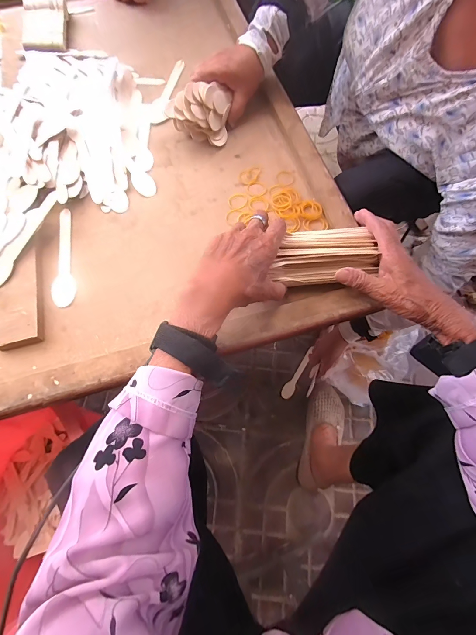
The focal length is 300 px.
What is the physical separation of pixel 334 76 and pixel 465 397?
660 millimetres

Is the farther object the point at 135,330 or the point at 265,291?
the point at 135,330

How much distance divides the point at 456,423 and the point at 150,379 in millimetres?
312

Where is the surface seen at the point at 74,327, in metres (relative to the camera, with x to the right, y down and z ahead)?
(-0.201, 0.012, 0.366)

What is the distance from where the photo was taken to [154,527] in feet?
0.69

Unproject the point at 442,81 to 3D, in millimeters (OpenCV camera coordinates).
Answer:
(254, -294, 370)

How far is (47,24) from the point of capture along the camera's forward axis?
550 millimetres

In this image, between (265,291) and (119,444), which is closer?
(119,444)

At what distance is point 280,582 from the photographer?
608 mm

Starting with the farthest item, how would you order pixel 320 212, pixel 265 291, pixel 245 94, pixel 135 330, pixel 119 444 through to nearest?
pixel 245 94 > pixel 320 212 > pixel 135 330 > pixel 265 291 > pixel 119 444

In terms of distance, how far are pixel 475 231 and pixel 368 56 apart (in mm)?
292

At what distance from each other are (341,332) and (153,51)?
67.3cm

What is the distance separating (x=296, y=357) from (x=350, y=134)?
0.51 meters

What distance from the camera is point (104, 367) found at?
0.33m

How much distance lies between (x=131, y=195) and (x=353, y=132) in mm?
429

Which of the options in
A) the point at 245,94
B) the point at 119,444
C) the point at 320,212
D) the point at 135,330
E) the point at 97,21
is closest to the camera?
the point at 119,444

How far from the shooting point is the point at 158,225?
1.385 ft

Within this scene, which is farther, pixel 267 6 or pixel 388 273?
pixel 267 6

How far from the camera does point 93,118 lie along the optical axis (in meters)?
0.47

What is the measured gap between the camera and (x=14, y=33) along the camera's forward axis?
1.876 feet

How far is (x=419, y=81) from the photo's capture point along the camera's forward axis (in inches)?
15.18

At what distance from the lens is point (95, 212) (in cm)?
42.5

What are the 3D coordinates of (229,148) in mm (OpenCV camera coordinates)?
(-13, -271, 476)
